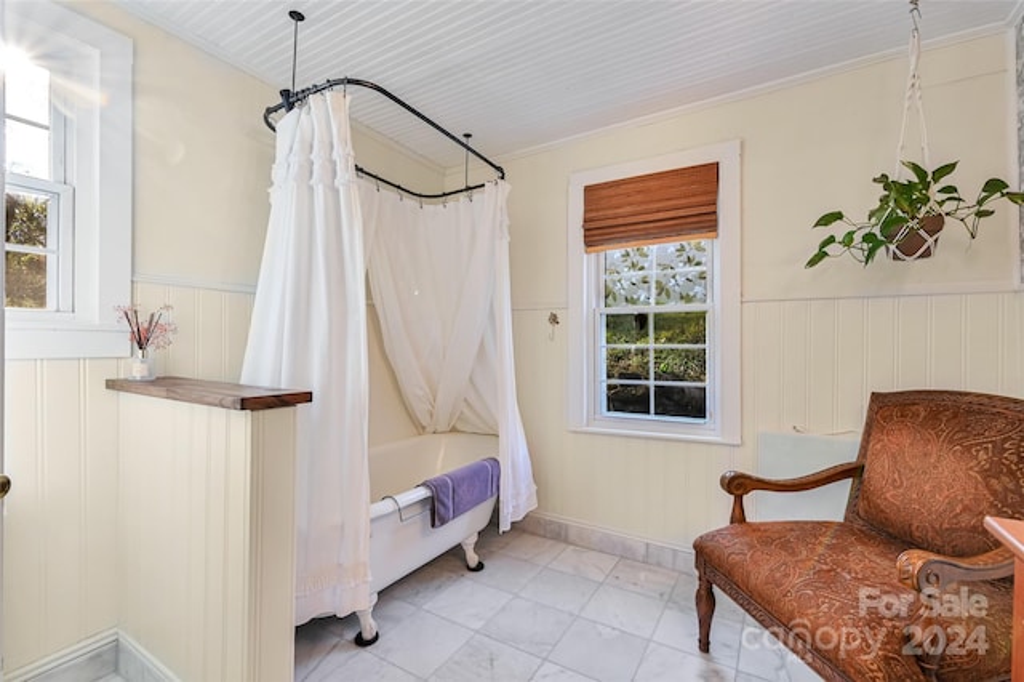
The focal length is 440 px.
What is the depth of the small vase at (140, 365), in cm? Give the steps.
Edge pixels: (136, 347), (136, 380)
Physical span ≈ 12.5 cm
Span in the image = 380 − 347 = 33 px
Depth = focal length × physical span ÷ span in the image = 440 × 12.5 ÷ 33 = 166.7 cm
